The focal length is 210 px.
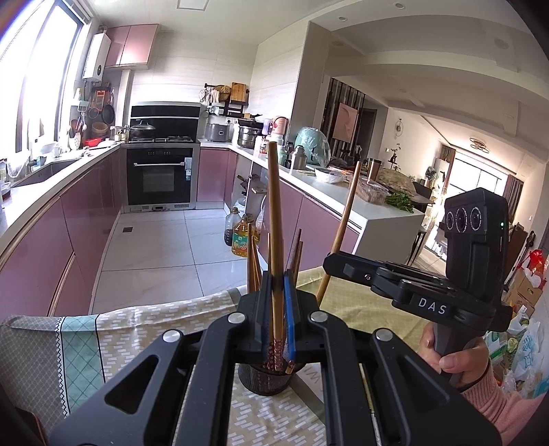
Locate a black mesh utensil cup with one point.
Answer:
[266,381]

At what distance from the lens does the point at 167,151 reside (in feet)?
6.274

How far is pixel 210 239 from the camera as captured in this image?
1.892 metres

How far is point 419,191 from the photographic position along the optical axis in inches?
92.22

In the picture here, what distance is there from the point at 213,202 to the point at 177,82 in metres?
1.648

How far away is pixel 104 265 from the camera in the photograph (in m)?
1.214

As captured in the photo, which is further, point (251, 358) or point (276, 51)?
point (276, 51)

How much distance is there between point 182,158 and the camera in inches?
79.52

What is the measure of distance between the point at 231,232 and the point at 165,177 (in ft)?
3.330

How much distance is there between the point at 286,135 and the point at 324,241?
116.1 cm

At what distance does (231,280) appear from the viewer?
1467 millimetres

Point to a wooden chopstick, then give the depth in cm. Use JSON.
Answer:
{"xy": [275, 219], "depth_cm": 11.3}

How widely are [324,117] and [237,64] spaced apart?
171.2 cm

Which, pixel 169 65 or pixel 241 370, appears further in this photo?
pixel 169 65

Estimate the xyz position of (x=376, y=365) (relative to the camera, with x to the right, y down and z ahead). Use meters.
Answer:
(0.036, 0.051, 0.056)

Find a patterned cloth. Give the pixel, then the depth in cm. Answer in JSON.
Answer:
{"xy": [113, 343], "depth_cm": 21.9}

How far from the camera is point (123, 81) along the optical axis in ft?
5.203

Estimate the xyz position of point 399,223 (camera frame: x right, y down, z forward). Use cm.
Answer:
(57.4, 0.6, 86.0)

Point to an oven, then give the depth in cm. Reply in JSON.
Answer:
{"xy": [160, 175], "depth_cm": 198.6}

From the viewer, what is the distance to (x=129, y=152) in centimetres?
169.4

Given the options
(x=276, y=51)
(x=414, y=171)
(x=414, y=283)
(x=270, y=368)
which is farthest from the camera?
(x=414, y=171)
